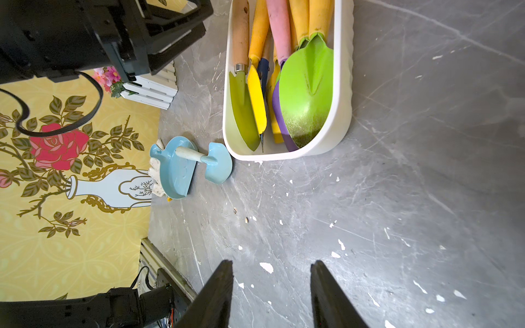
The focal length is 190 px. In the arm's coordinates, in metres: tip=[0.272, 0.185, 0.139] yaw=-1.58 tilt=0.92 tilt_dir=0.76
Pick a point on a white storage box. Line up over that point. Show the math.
White storage box: at (334, 129)
Where the gripper would land: (357, 232)
Gap right in the image ~ 0.004 m
Gap up in the image ~ 0.089 m
Image right, in the arm's axes = (cos(yaw), sin(yaw)) = (cos(-1.58), sin(-1.58)) = (-0.009, -1.000)
Image up, in the arm's axes = (-sin(yaw), cos(yaw)) = (1.000, -0.009)
Move = gap right * image right + gap up * image up = 0.004 * (-0.009, -1.000) + 0.089 * (1.000, -0.009) = (0.089, -0.005) m
New position = tip + move = (0.272, 0.185) + (0.089, -0.005) = (0.361, 0.180) m
Distance to move = sqrt(0.089**2 + (-0.005)**2) = 0.089 m
Lined up already (within 0.02 m)? 0.089 >= 0.02, so no
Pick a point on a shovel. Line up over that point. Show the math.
Shovel: at (241, 105)
Where the gripper would land: (357, 232)
Gap right in the image ~ -0.122 m
Gap up in the image ~ 0.148 m
Image right, in the arm's axes = (cos(yaw), sin(yaw)) = (cos(-1.58), sin(-1.58)) = (-0.009, -1.000)
Image up, in the arm's axes = (-sin(yaw), cos(yaw)) = (1.000, -0.009)
Move = gap right * image right + gap up * image up = -0.122 * (-0.009, -1.000) + 0.148 * (1.000, -0.009) = (0.149, 0.121) m
New position = tip + move = (0.272, 0.185) + (0.149, 0.121) = (0.421, 0.306) m
Distance to move = sqrt(0.149**2 + 0.121**2) = 0.192 m
Lined up already (within 0.02 m)? 0.192 >= 0.02, so no
